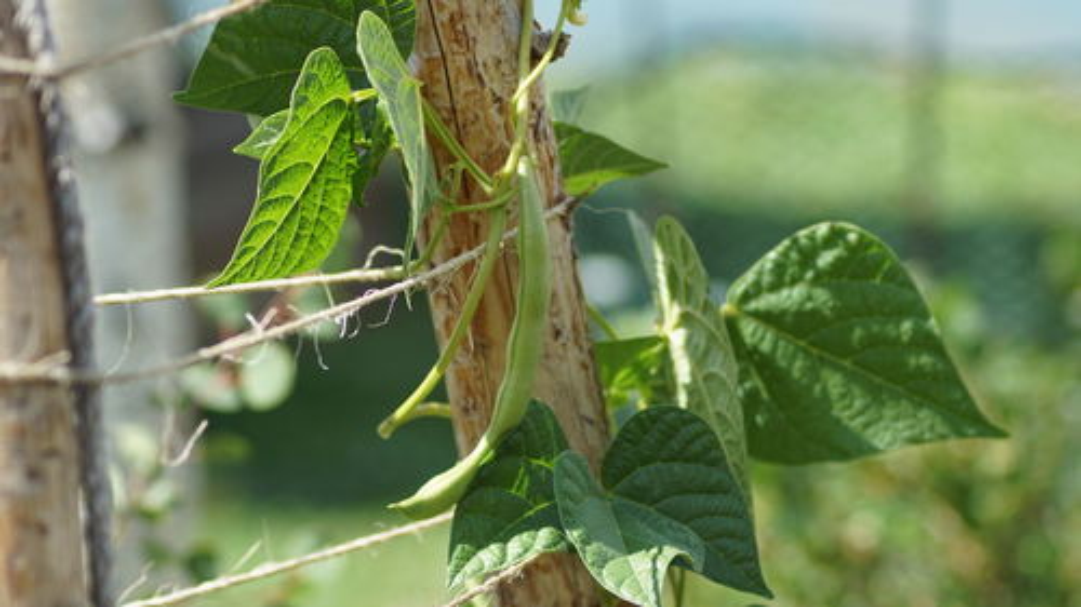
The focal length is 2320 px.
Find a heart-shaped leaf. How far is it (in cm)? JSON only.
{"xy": [699, 342], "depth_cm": 85.1}
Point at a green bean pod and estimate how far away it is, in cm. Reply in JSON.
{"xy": [517, 355], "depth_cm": 75.2}
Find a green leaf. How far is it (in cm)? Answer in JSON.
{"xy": [842, 353], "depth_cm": 89.2}
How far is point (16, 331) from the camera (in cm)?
62.5
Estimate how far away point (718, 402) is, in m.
0.846
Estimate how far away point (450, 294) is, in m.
0.798
